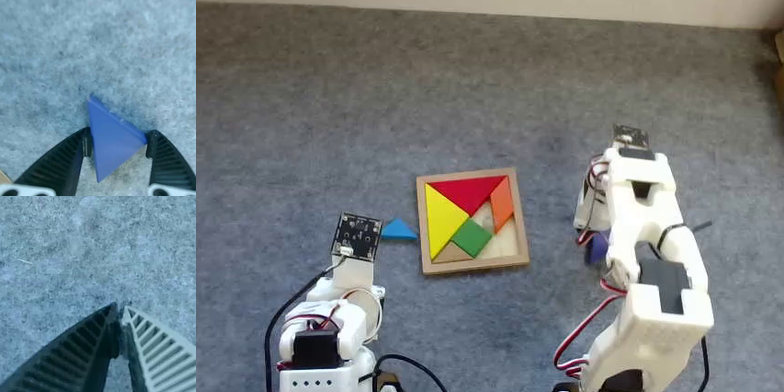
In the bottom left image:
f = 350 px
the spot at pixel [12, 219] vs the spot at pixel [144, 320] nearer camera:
spot at pixel [144, 320]
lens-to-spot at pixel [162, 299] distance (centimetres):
13.0
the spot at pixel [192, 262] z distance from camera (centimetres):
12.7
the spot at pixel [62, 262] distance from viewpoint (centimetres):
13.7
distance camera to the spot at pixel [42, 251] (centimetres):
13.9
